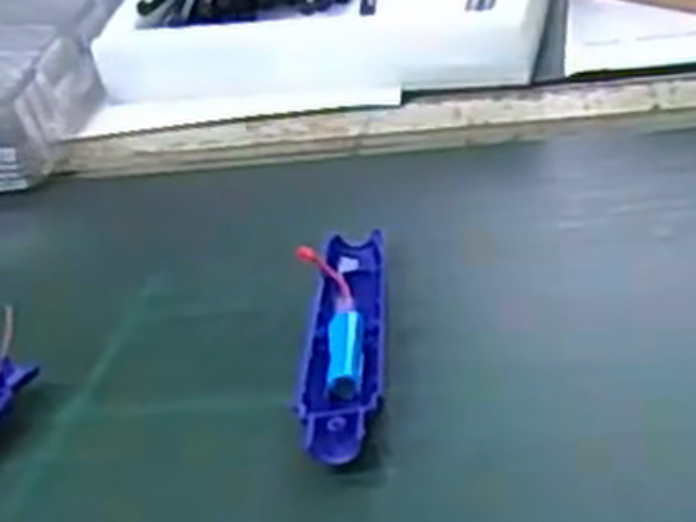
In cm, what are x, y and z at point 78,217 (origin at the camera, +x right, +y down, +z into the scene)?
(-16.0, -2.7, 83.4)

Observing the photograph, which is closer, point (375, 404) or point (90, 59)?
point (375, 404)

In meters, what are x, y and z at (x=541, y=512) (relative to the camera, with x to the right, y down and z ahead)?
(0.084, 0.109, 0.578)

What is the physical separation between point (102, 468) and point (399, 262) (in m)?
0.21

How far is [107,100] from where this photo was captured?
91.6 cm

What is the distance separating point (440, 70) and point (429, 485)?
0.34m

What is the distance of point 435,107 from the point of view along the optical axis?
2.759 feet

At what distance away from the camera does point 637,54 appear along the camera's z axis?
2.754 feet

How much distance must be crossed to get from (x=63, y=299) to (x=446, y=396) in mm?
239

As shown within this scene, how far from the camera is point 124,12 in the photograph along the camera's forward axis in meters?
0.93

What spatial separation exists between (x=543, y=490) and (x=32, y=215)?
40.4cm

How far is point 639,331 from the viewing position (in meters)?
0.78

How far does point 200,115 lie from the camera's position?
888mm

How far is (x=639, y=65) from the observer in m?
0.84

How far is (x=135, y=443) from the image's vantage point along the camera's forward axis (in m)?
0.65

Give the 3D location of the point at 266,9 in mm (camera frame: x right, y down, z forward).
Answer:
(-55, -173, 936)

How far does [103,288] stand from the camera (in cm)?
76.3

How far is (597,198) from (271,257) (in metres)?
0.19

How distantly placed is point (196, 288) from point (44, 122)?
185 millimetres
